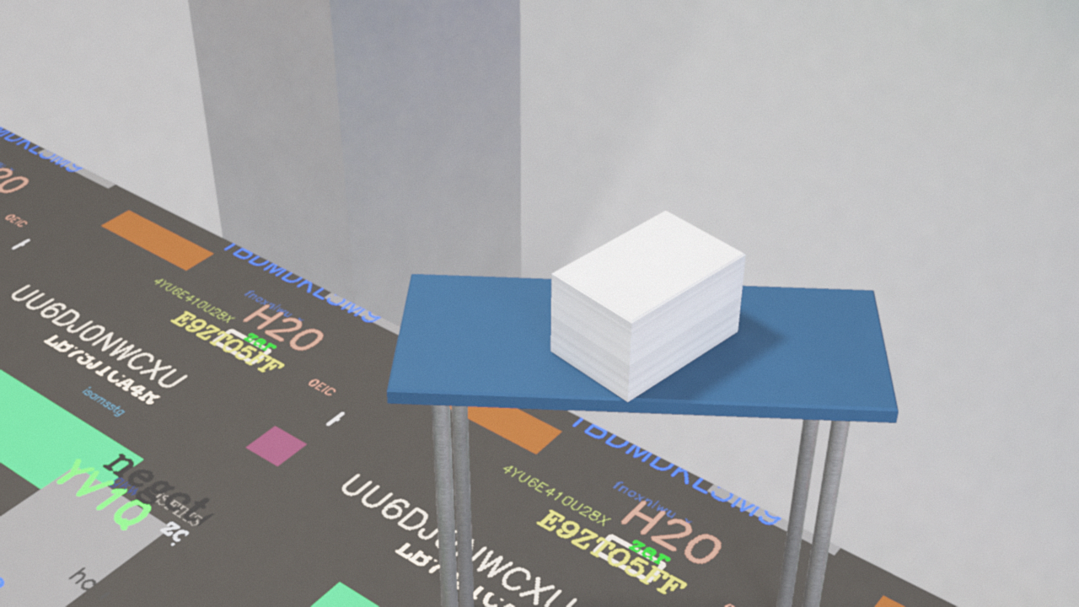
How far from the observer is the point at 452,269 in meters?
1.816

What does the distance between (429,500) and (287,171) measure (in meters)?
0.852

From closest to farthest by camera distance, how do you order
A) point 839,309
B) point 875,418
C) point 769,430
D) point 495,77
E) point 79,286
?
point 875,418 → point 839,309 → point 79,286 → point 495,77 → point 769,430

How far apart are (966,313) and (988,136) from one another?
0.493 metres

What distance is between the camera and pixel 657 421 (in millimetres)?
1908

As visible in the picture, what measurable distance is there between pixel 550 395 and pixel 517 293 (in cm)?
6.9

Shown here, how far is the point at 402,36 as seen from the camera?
157.5 cm

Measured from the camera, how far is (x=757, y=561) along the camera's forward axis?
0.821 metres

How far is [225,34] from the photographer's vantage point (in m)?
1.593

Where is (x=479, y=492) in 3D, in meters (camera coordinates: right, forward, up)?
(-0.034, 0.862, -0.107)

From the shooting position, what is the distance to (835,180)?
7.745 feet

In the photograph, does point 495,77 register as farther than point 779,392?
Yes

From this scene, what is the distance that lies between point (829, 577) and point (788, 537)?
81 mm

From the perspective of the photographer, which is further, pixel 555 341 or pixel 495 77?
pixel 495 77

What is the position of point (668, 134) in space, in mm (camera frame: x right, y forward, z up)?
(209, 2471, 274)

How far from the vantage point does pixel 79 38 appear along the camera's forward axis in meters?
2.732

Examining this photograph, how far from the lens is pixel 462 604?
78.5 cm
